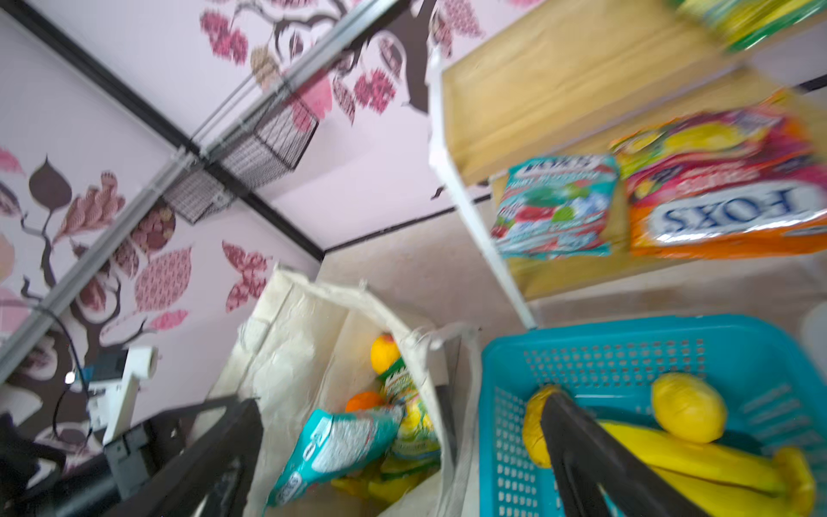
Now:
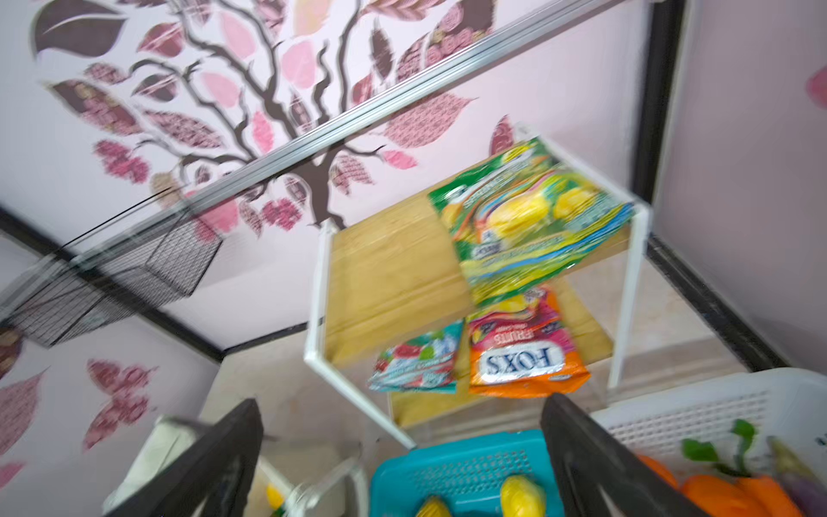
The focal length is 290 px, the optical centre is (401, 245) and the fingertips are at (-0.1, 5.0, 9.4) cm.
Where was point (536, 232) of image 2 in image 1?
out of view
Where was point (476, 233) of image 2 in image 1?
out of view
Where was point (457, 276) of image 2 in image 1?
[664, 35]
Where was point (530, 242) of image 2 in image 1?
out of view
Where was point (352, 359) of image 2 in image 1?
[486, 168]
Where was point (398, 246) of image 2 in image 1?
[546, 42]
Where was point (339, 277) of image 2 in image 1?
[453, 105]
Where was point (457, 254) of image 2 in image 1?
[664, 6]
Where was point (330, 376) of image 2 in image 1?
[459, 194]
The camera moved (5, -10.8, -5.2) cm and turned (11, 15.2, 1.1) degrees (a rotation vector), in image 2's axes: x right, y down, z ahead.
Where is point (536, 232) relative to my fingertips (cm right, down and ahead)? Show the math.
In image 1: out of view, so can't triangulate
Depth ≈ 23.8 cm
Right of the camera = (x − centre x) × depth / focal length = (536 − 401) × 23.8 / 290 = 11.1 cm
Down from the camera = (y − centre y) × depth / focal length = (232 − 245) × 23.8 / 290 = -1.1 cm
From the fingertips = (right, down, depth) − fingertips = (11.1, -1.1, 23.8) − (-0.1, 5.0, 9.4) = (11.2, -6.1, 14.4) cm
Between the fingers? no
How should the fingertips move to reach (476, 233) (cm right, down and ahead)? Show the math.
In image 1: out of view, so can't triangulate
Depth ≈ 27.2 cm
Right of the camera = (x − centre x) × depth / focal length = (476 − 401) × 27.2 / 290 = 7.0 cm
Down from the camera = (y − centre y) × depth / focal length = (233 − 245) × 27.2 / 290 = -1.1 cm
From the fingertips = (right, down, depth) − fingertips = (7.0, -1.1, 27.2) − (-0.1, 5.0, 9.4) = (7.1, -6.1, 17.8) cm
Between the fingers? no
